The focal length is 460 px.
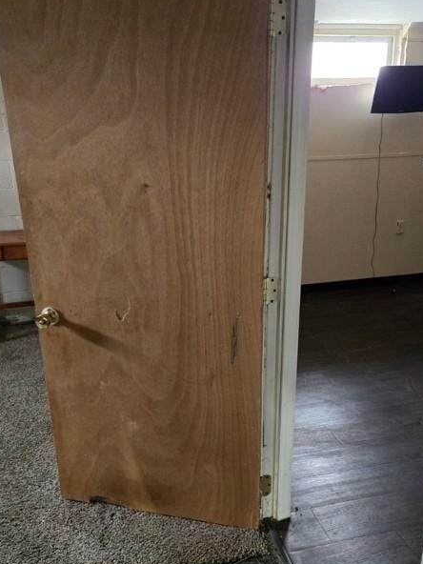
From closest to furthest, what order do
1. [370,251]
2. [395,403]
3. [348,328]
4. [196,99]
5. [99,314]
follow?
[196,99], [99,314], [395,403], [348,328], [370,251]

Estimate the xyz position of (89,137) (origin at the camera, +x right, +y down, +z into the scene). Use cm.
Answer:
(-35, -41, 134)

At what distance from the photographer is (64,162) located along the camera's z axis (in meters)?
1.38

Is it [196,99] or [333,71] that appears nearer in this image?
[196,99]

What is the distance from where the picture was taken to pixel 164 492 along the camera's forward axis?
1.72m

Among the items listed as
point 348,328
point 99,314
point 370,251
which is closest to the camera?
point 99,314

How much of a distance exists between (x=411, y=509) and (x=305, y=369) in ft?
3.91

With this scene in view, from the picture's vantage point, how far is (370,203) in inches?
167

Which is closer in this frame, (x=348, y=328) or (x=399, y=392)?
(x=399, y=392)

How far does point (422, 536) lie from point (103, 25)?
1997 millimetres

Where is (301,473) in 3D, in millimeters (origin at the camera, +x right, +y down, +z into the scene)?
(403, 856, 2019)

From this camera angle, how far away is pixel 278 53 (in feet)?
4.22

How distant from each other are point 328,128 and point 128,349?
3.14 m

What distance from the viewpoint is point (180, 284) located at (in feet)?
4.71

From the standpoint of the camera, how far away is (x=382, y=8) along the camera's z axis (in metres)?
3.30

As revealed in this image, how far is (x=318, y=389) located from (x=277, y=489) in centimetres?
108

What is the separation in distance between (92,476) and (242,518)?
23.7 inches

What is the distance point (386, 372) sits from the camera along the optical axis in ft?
9.46

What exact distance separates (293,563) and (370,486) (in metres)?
0.55

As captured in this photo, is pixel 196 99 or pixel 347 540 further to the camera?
pixel 347 540

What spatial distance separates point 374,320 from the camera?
369cm

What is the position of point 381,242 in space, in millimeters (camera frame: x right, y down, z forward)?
(1593, -364, 4367)

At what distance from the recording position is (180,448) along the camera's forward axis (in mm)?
1624
